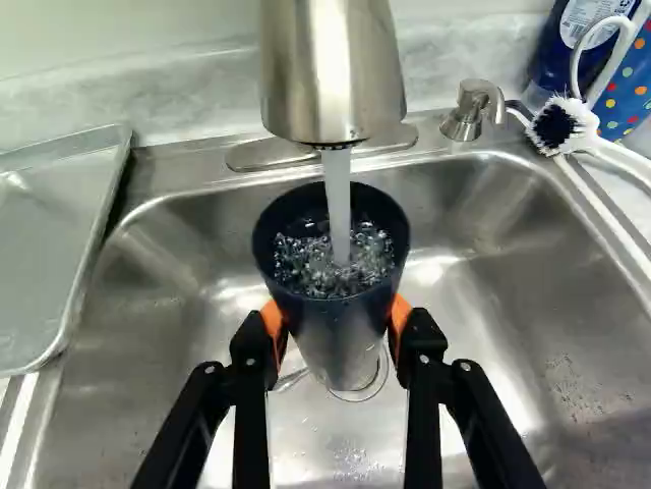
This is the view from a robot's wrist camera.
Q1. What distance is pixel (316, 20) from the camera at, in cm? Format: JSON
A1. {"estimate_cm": 7.0}

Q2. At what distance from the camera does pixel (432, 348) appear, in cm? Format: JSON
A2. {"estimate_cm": 12.4}

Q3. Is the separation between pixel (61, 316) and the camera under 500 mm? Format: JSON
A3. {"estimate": true}

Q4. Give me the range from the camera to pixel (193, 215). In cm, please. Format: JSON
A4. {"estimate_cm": 32.8}

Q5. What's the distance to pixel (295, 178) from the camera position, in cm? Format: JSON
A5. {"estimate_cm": 31.6}

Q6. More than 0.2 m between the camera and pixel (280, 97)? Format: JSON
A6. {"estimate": false}

